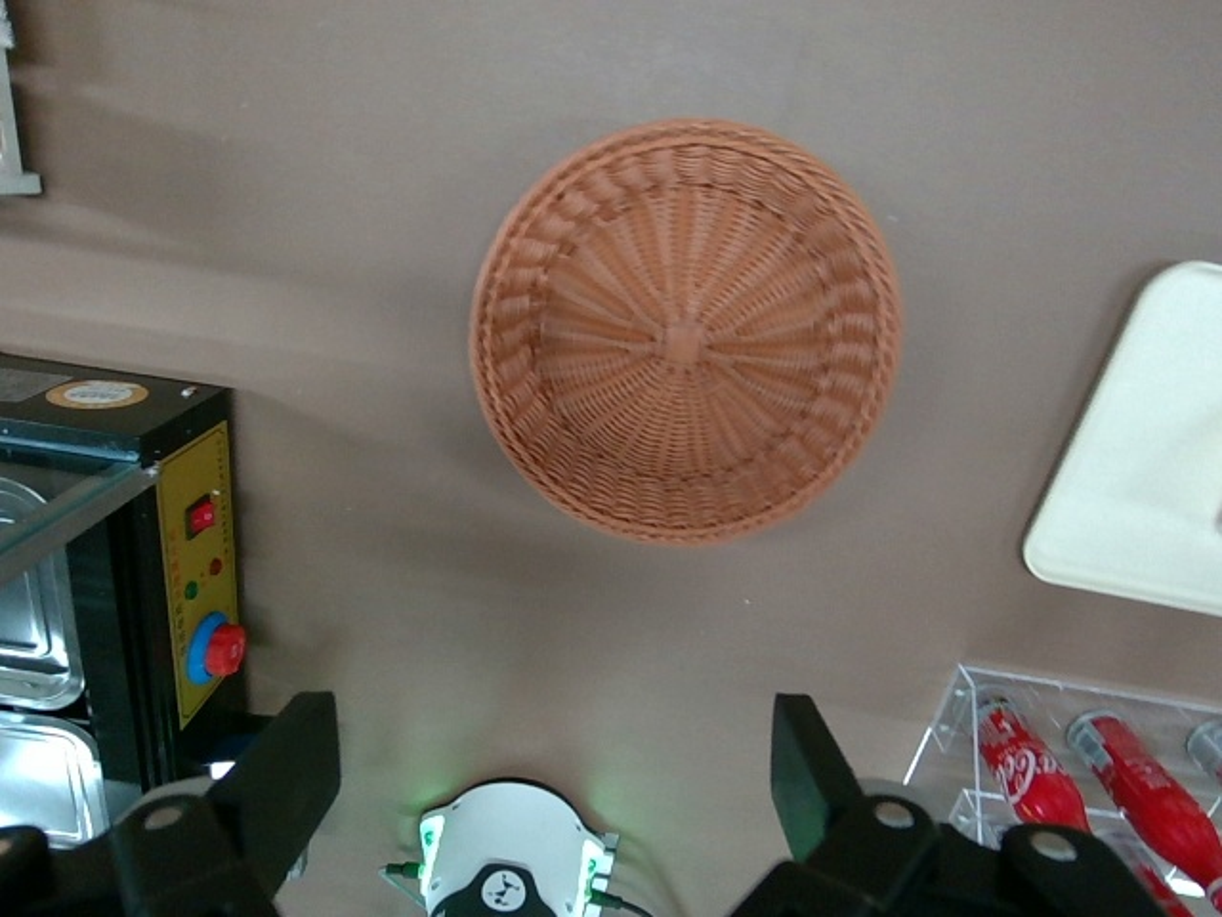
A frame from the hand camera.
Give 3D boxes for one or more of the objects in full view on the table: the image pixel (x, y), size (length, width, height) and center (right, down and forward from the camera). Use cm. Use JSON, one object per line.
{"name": "round wicker basket", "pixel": [686, 331], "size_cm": [28.3, 28.1, 5.7], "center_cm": [5.2, -8.2, 53.3]}

